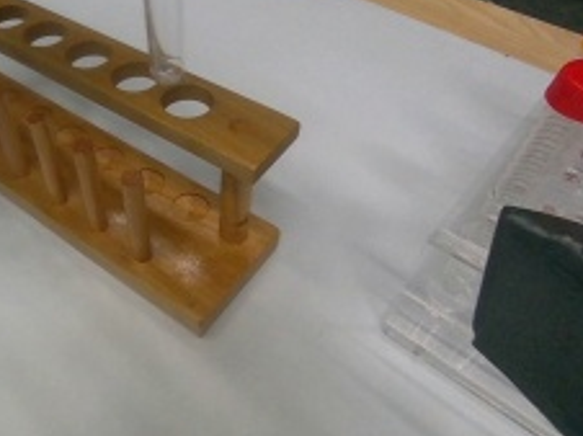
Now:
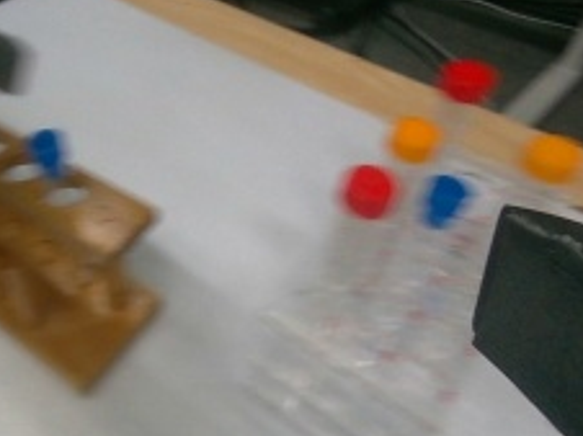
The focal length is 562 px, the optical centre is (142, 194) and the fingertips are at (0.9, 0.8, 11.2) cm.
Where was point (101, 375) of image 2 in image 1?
[219, 312]
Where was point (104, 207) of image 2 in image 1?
[237, 120]
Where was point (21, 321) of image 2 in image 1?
[126, 252]
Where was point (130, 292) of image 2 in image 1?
[246, 224]
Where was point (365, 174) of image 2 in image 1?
out of view
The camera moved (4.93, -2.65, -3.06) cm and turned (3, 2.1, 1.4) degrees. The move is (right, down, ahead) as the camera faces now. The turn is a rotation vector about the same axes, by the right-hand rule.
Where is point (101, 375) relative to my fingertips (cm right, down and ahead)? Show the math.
In image 1: (219, 312)
Lens distortion: small
With the camera's turn undone = (219, 312) rotated by (-3, -2.1, -1.4) degrees = (202, 341)
Disparity in x = 202 − 101 = 101 px
Pixels from centre = 202 − 142 = 60 px
Depth = (focal length × move right − pixels from centre × move ahead) ÷ disparity = (562 × 4.93 − 60 × (-3.06)) ÷ 101 = (2770.66 − (-183.6)) ÷ 101 = 2954.26 ÷ 101 = 29.3 cm
Right of the camera = (x − centre x) × depth ÷ focal length = (101 − 142) × 29.3 ÷ 562 = -2.1 cm
Down from the camera = (y − centre y) × depth ÷ focal length = (375 − 194) × 29.3 ÷ 562 = 9.4 cm
From the fingertips = (right, down, depth) − fingertips = (-2.1, 9.4, 29.3) − (0.9, 0.8, 11.2) = (-3.0, 8.6, 18.1) cm
Between the fingers? no
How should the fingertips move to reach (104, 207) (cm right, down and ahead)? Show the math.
In image 1: (237, 120)
Lens distortion: small
With the camera's turn undone = (237, 120) rotated by (-3, -2.1, -1.4) degrees = (214, 148)
Disparity in x = 214 − 104 = 110 px
Pixels from centre = 214 − 142 = 72 px
Depth = (focal length × move right − pixels from centre × move ahead) ÷ disparity = (562 × 4.93 − 72 × (-3.06)) ÷ 110 = (2770.66 − (-220.32)) ÷ 110 = 2990.98 ÷ 110 = 27.2 cm
Right of the camera = (x − centre x) × depth ÷ focal length = (104 − 142) × 27.2 ÷ 562 = -1.8 cm
Down from the camera = (y − centre y) × depth ÷ focal length = (207 − 194) × 27.2 ÷ 562 = 0.6 cm
From the fingertips = (right, down, depth) − fingertips = (-1.8, 0.6, 27.2) − (0.9, 0.8, 11.2) = (-2.7, -0.2, 16.0) cm
Between the fingers? no
